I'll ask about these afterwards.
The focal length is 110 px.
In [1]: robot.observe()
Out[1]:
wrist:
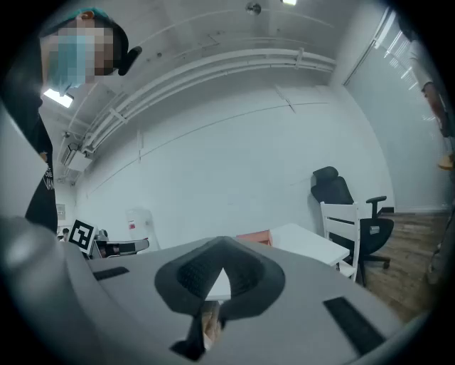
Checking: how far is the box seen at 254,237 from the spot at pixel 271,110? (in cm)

about 154 cm

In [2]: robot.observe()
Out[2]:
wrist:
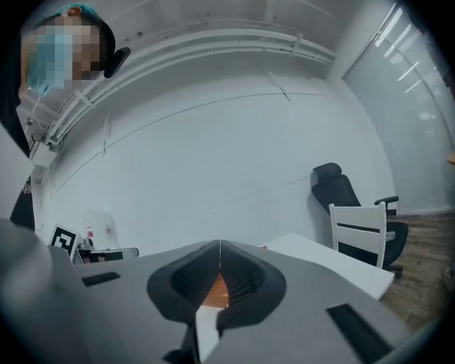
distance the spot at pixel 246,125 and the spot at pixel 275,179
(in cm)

about 60 cm

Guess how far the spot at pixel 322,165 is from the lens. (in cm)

about 93 cm

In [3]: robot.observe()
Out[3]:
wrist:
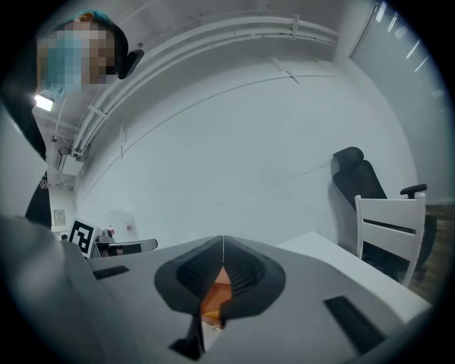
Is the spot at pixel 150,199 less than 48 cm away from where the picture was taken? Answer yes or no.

no

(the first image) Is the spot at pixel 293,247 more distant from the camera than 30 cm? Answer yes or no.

yes

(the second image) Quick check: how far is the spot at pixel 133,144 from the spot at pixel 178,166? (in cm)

about 67 cm

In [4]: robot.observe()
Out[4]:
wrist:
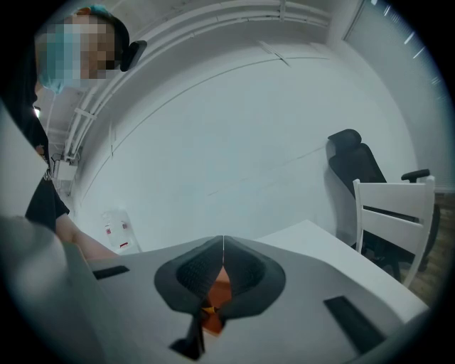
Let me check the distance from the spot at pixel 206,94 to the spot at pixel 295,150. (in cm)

about 90 cm

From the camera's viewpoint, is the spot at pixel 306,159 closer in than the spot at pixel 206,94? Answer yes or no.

yes

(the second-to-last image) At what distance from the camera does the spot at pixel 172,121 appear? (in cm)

about 103 cm

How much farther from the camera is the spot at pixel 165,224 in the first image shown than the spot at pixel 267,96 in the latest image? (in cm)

50 cm

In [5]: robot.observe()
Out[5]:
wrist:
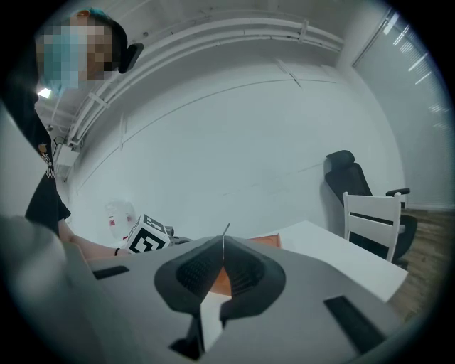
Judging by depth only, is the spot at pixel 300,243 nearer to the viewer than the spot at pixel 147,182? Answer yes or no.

yes

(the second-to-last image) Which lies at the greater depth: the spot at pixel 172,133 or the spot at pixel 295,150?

the spot at pixel 172,133

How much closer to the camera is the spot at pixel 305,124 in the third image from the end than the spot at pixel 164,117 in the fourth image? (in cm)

14 cm

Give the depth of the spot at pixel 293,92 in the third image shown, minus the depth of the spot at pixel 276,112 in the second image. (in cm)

-28 cm

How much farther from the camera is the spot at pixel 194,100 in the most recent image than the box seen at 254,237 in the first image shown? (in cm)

38 cm

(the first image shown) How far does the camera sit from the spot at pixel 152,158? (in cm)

about 141 cm

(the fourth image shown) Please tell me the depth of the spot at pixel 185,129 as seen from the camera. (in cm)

about 85 cm

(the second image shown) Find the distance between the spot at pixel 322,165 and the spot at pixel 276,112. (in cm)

about 73 cm

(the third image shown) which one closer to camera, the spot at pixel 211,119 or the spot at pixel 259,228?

the spot at pixel 259,228

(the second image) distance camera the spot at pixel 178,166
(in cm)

about 98 cm

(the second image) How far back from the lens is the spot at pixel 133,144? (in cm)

about 102 cm

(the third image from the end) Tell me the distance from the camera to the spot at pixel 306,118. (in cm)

about 76 cm

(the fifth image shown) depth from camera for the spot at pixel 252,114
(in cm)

about 92 cm

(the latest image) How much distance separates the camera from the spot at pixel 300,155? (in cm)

about 84 cm

